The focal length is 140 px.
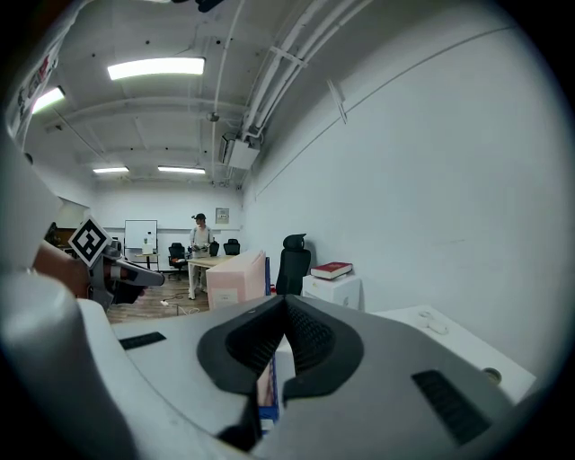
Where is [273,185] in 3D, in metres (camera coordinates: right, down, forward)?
(-0.240, -0.740, 2.267)

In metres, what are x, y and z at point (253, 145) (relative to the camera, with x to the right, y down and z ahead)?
(-0.665, -1.646, 2.392)

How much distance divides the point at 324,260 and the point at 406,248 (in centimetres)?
69.4

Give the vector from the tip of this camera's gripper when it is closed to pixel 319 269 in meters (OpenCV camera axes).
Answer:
(0.215, 0.219, 0.746)

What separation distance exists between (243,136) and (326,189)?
1869 mm

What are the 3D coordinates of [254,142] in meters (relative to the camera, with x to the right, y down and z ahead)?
(-0.654, -1.717, 2.402)

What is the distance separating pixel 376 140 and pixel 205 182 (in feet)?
16.821

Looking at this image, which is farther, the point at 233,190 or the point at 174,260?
the point at 233,190

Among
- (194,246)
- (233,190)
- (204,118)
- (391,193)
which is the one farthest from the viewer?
(233,190)

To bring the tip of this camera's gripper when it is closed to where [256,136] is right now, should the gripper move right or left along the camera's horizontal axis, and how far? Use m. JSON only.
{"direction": "left", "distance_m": 0.507}

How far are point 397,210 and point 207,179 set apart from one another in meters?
5.076

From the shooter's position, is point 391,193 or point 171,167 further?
point 171,167

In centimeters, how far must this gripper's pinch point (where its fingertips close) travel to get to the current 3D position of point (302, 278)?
109.0

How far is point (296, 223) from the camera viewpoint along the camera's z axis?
1634 millimetres

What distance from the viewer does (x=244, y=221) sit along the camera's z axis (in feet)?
14.022

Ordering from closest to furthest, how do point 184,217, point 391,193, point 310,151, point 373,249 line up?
point 391,193, point 373,249, point 310,151, point 184,217

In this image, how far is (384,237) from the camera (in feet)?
2.380

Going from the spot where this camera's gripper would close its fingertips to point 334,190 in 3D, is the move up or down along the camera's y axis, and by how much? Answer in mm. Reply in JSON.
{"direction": "up", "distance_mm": 380}

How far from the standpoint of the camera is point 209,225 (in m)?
4.394

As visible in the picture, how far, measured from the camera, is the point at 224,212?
463.3 centimetres

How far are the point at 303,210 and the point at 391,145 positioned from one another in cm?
103.0

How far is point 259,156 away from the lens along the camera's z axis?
3.145 m

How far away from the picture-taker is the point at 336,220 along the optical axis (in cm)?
108.2

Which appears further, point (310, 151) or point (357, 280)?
point (310, 151)

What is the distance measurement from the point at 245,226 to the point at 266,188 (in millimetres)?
1990

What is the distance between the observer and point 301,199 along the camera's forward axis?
5.029 ft

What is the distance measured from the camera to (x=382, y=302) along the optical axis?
2.304 ft
